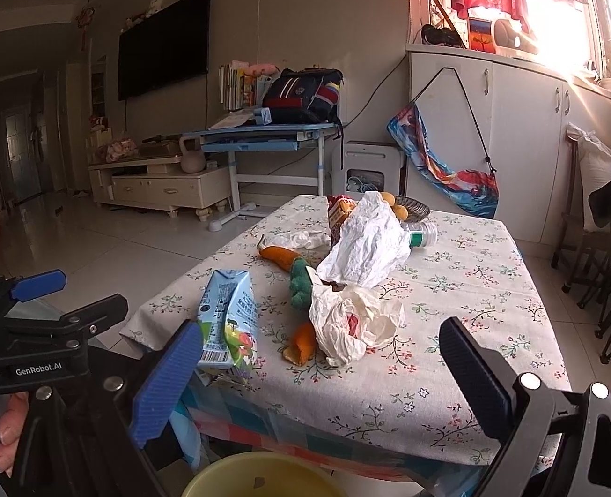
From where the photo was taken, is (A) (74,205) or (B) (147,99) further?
(A) (74,205)

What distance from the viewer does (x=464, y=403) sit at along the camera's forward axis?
0.185 metres

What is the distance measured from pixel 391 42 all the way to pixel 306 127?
77.6 centimetres

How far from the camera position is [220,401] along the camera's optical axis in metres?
0.312

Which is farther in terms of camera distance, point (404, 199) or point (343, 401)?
point (404, 199)

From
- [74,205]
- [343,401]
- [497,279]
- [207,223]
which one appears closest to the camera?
[343,401]

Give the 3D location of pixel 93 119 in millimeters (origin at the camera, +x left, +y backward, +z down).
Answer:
(2328, -2270, -1367)

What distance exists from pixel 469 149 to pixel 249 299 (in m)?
1.272

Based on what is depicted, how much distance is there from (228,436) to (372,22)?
1819 millimetres

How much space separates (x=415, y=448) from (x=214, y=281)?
0.260m

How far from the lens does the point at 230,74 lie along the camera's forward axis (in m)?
1.451

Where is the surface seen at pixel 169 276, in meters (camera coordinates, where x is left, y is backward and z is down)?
(0.625, -1.213, 0.129)

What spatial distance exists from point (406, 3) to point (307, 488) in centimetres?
193.3

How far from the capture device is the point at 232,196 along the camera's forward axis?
1787mm

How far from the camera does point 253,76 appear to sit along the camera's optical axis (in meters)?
1.502

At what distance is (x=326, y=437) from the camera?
260 millimetres

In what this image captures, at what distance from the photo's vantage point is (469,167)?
45.68 inches

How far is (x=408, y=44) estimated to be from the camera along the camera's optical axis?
102.4cm

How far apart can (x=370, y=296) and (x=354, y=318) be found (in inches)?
1.69

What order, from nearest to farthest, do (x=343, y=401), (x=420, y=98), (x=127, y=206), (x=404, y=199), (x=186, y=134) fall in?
(x=343, y=401), (x=404, y=199), (x=420, y=98), (x=186, y=134), (x=127, y=206)

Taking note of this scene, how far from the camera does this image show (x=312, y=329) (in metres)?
0.266

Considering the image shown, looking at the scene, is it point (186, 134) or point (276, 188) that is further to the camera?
point (276, 188)

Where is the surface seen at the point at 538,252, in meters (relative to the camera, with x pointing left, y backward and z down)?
(-1.233, -1.161, 0.027)
